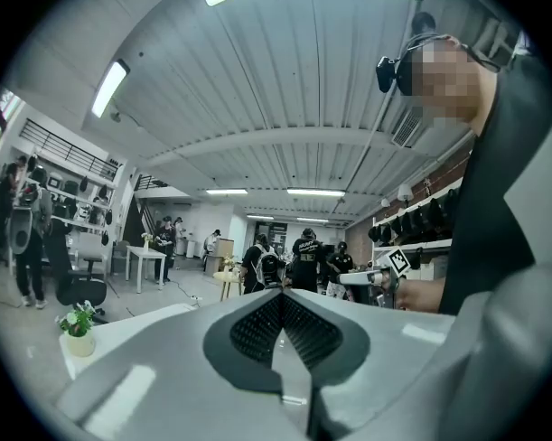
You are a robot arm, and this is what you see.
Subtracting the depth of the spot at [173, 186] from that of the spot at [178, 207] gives 4.2 feet.
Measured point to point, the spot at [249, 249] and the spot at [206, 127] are 6.4 feet apart.
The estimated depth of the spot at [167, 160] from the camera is 7.7 feet.
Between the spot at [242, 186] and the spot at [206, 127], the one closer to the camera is the spot at [206, 127].
